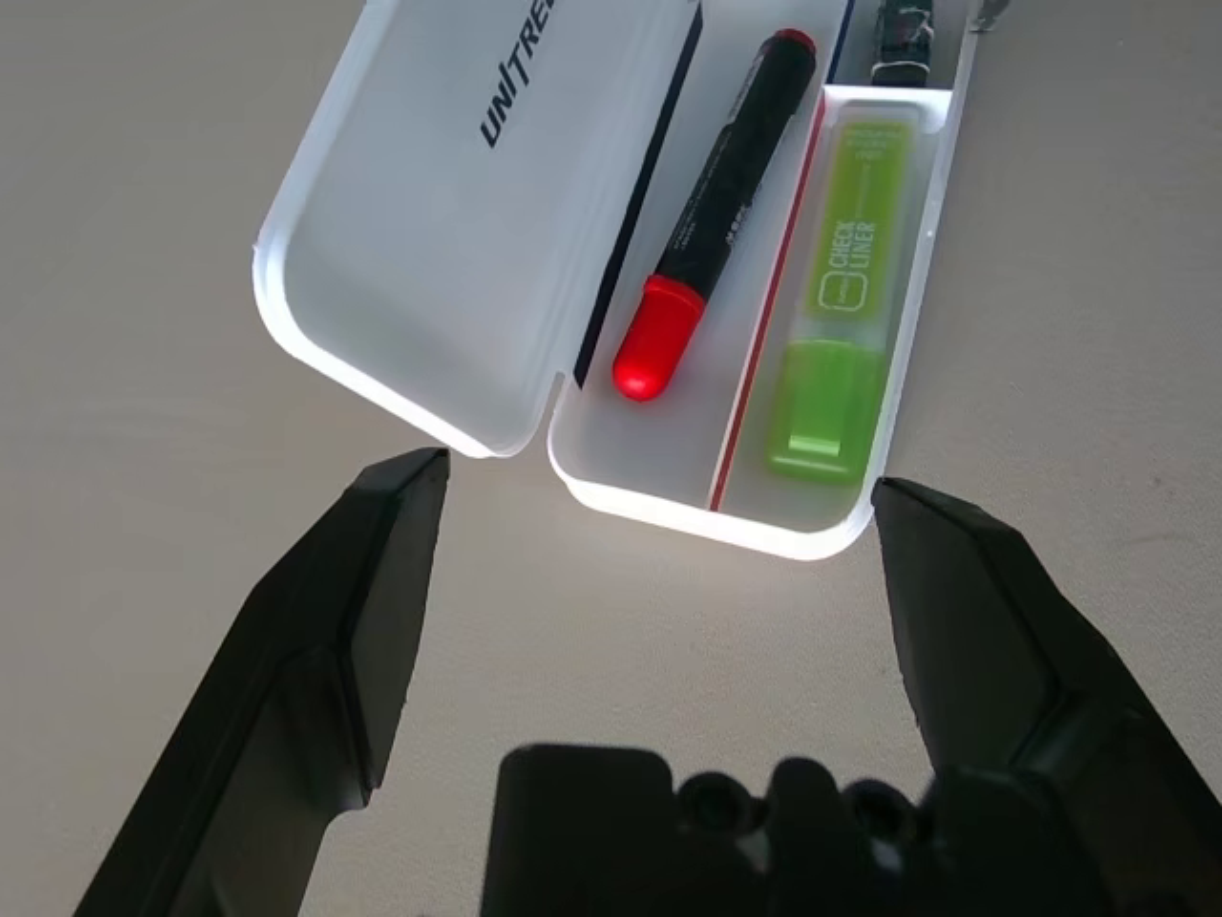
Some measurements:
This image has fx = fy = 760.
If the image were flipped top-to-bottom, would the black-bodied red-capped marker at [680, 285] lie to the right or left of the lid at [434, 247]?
Right.

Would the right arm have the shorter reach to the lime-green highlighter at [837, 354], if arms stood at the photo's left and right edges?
Yes.

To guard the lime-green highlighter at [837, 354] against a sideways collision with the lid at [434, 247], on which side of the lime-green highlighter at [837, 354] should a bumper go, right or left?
Left.

